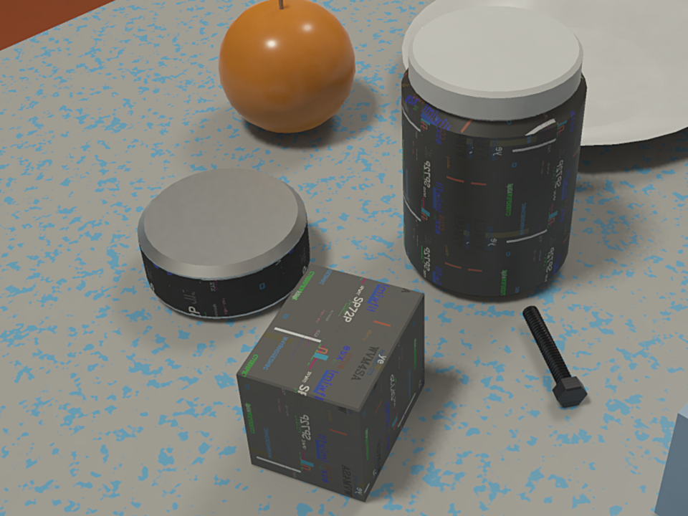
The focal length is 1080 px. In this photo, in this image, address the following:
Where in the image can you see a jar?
(491, 148)

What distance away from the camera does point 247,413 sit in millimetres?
440

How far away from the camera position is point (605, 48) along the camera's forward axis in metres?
0.696

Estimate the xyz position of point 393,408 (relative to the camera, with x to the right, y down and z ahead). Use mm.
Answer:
(21, 63, 453)

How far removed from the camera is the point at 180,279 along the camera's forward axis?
51.4cm

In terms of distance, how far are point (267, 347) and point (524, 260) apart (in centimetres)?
14.6

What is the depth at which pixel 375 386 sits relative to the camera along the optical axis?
41.9 cm

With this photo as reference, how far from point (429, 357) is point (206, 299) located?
0.110 m

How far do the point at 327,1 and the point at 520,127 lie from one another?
0.343m

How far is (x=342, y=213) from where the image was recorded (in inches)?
23.20

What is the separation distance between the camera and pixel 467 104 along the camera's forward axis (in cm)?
46.0

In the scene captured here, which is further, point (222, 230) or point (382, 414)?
point (222, 230)

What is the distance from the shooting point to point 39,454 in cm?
47.4

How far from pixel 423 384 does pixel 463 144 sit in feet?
0.361

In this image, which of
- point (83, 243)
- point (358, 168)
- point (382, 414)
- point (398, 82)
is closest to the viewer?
point (382, 414)

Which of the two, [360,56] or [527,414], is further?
[360,56]

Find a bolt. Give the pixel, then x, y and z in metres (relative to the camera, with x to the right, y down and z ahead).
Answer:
(563, 380), at (0.097, 0.054, 0.475)

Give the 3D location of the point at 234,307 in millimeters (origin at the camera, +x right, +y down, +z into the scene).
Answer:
(-53, 24, 523)

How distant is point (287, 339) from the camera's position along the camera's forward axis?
17.22 inches
